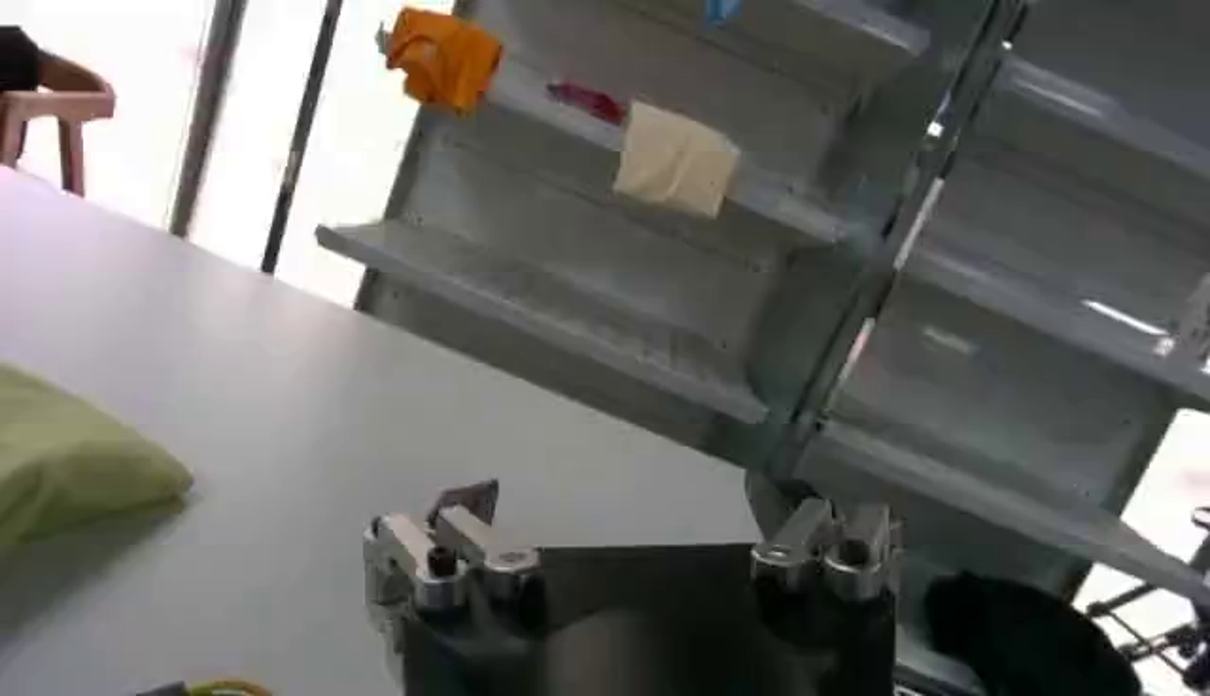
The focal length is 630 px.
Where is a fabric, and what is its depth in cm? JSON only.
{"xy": [447, 53], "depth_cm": 106.2}
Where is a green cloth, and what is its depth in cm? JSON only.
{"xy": [82, 469], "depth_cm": 27.0}
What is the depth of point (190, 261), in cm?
57.9
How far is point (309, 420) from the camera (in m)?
0.407
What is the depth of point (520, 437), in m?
0.506
